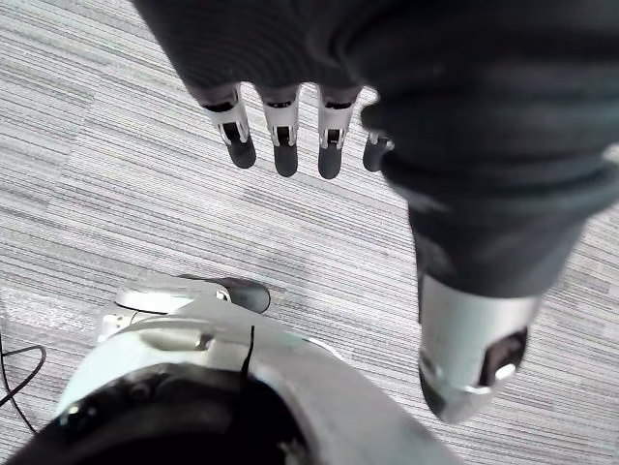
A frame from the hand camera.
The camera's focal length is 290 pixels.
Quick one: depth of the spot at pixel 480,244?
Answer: 61 millimetres
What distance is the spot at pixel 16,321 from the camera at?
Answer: 491 millimetres
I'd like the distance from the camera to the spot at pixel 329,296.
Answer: 597 millimetres
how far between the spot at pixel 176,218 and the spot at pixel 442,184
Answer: 561 millimetres
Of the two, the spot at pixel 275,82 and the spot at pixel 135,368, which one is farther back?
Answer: the spot at pixel 135,368
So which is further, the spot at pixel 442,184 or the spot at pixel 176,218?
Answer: the spot at pixel 176,218
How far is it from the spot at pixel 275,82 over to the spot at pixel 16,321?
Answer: 664 millimetres
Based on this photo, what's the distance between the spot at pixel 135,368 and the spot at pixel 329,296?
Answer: 476 millimetres
